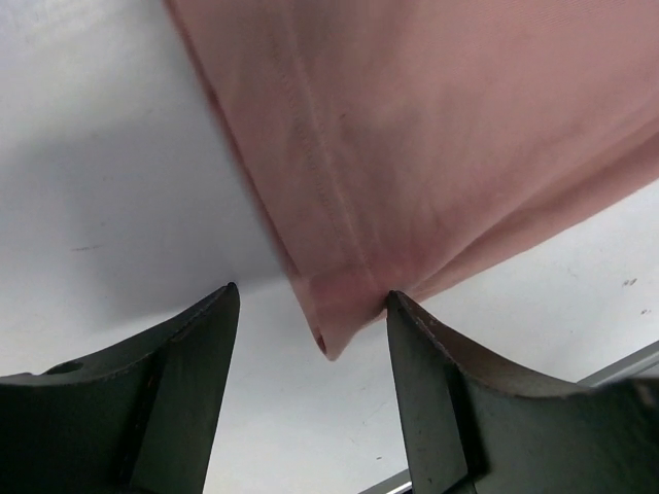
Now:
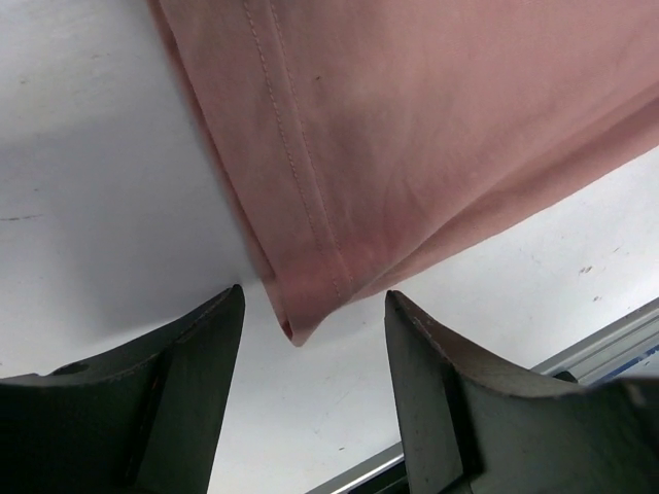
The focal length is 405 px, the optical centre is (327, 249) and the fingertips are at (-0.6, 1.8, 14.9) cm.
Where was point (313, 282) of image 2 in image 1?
[344, 299]
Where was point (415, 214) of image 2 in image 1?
[441, 234]
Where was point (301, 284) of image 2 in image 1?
[333, 301]
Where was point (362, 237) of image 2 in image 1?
[391, 256]
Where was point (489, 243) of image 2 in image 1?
[520, 258]
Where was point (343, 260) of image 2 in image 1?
[373, 278]
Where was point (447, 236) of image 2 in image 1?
[476, 253]
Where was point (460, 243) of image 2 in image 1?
[490, 259]
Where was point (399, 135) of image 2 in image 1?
[422, 161]
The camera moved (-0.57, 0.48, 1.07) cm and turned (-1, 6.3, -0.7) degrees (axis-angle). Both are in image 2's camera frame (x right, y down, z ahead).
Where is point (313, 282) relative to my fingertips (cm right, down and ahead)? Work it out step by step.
Same point in image 1: (344, 299)
Lens distortion: small
With the camera's turn undone = (344, 299) rotated by (1, -6.3, 0.7) degrees = (299, 292)
Disparity in x = 299 - 313 = -14 px
Pixels from centre = 299 - 327 = -28 px
Depth = (focal length * move right - pixels from centre * move ahead) / disparity = (405 * (-0.57) - (-28) * 1.07) / (-14) = (-230.85 - (-29.96)) / (-14) = -200.89 / (-14) = 14.3 cm
Right of the camera = (x - centre x) * depth / focal length = (313 - 327) * 14.3 / 405 = -0.5 cm
Down from the camera = (y - centre y) * depth / focal length = (282 - 249) * 14.3 / 405 = 1.2 cm
Offset = (right, down, depth) - fingertips = (-0.5, 1.2, 14.3) - (-0.6, 1.8, 14.9) = (0.1, -0.6, -0.6) cm
Between the fingers? yes
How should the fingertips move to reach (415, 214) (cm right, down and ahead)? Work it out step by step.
Same point in image 1: (441, 234)
Lens distortion: small
With the camera's turn undone = (441, 234) rotated by (1, -6.3, 0.7) degrees = (394, 228)
Disparity in x = 394 - 415 = -21 px
Pixels from centre = 394 - 327 = 67 px
Depth = (focal length * move right - pixels from centre * move ahead) / disparity = (405 * (-0.57) - 67 * 1.07) / (-21) = (-230.85 - 71.69) / (-21) = -302.54 / (-21) = 14.4 cm
Right of the camera = (x - centre x) * depth / focal length = (415 - 327) * 14.4 / 405 = 3.1 cm
Down from the camera = (y - centre y) * depth / focal length = (214 - 249) * 14.4 / 405 = -1.2 cm
Offset = (right, down, depth) - fingertips = (3.1, -1.2, 14.4) - (-0.6, 1.8, 14.9) = (3.7, -3.0, -0.5) cm
Between the fingers? no
